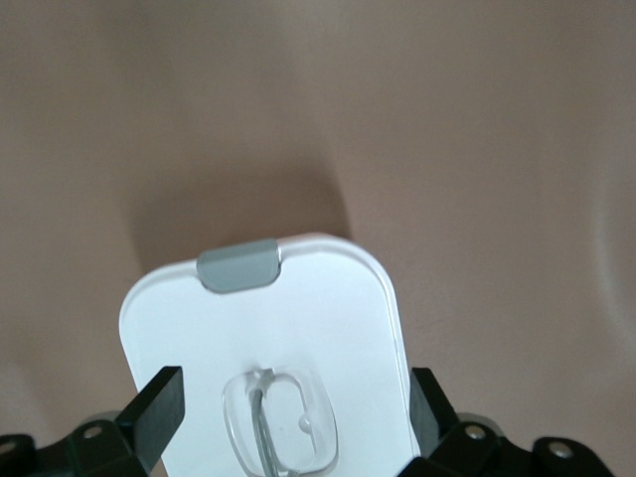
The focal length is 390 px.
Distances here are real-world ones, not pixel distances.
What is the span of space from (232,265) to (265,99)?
0.211 meters

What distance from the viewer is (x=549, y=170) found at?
0.441m

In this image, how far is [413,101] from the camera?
42.2 centimetres

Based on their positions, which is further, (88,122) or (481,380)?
(481,380)

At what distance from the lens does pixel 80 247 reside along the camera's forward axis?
458mm

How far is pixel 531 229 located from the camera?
0.457 metres

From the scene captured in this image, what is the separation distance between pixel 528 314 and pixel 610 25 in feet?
1.091

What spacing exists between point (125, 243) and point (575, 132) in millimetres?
536

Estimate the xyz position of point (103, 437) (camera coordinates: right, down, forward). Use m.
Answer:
(-0.058, 0.052, 0.102)

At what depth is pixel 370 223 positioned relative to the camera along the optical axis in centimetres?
45.4

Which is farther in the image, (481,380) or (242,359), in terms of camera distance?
(481,380)

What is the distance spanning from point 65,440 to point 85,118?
41.8 centimetres

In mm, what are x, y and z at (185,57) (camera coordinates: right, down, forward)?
(-145, -199, 409)

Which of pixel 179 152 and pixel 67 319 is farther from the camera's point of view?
pixel 67 319

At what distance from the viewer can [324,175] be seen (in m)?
0.440

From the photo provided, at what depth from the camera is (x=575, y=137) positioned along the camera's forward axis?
1.418 feet

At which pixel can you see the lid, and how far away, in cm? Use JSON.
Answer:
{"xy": [298, 309], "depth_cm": 31.5}

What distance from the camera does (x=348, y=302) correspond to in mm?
314
